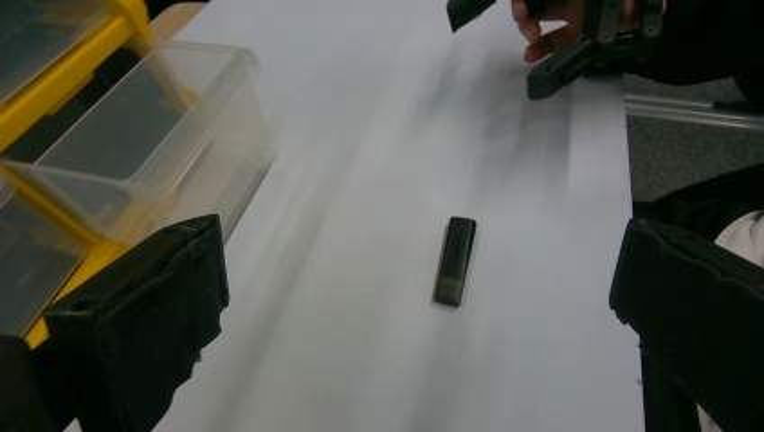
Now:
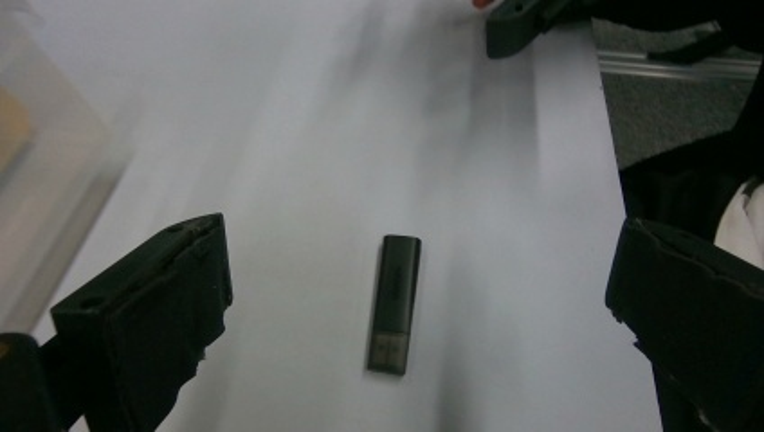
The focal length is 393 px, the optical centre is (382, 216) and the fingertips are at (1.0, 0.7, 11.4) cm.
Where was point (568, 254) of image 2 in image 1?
[584, 242]
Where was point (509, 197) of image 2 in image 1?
[542, 200]
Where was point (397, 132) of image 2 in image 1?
[461, 150]
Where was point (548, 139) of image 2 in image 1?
[577, 161]
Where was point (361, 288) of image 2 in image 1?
[432, 251]
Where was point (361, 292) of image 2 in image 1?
[432, 253]
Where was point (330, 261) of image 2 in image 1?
[411, 232]
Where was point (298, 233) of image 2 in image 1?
[389, 213]
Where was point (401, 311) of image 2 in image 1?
[460, 265]
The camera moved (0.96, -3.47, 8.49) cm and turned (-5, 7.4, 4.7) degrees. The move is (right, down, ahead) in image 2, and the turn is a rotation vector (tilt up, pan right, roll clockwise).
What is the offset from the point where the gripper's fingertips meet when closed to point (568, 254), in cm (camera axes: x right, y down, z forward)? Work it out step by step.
Same point in image 1: (584, 242)
Lens distortion: small
Corrected for the turn = (584, 242) rotated by (5, -7.4, -4.7) degrees = (523, 193)
Disparity in y = 193 - 254 = -61 px
Pixels from centre = 193 - 216 = -23 px
Depth = (focal length * move down - pixels from centre * move ahead) / disparity = (393 * (-3.47) - (-23) * 8.49) / (-61) = (-1363.71 - (-195.27)) / (-61) = -1168.44 / (-61) = 19.2 cm
Right of the camera = (x - centre x) * depth / focal length = (568 - 382) * 19.2 / 393 = 9.1 cm
Down from the camera = (y - centre y) * depth / focal length = (254 - 216) * 19.2 / 393 = 1.9 cm
From the fingertips = (right, down, depth) - fingertips = (9.1, 1.9, 19.2) - (1.0, 0.7, 11.4) = (8.1, 1.2, 7.8) cm
Between the fingers? no
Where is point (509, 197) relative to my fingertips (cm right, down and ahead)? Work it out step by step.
Same point in image 1: (542, 200)
Lens distortion: small
Corrected for the turn = (542, 200) rotated by (5, -7.4, -4.7) degrees = (483, 156)
Disparity in y = 156 - 197 = -41 px
Pixels from centre = 156 - 216 = -60 px
Depth = (focal length * move down - pixels from centre * move ahead) / disparity = (393 * (-3.47) - (-60) * 8.49) / (-41) = (-1363.71 - (-509.4)) / (-41) = -854.31 / (-41) = 20.8 cm
Right of the camera = (x - centre x) * depth / focal length = (509 - 382) * 20.8 / 393 = 6.7 cm
Down from the camera = (y - centre y) * depth / focal length = (197 - 216) * 20.8 / 393 = -1.0 cm
From the fingertips = (right, down, depth) - fingertips = (6.7, -1.0, 20.8) - (1.0, 0.7, 11.4) = (5.7, -1.7, 9.4) cm
Between the fingers? no
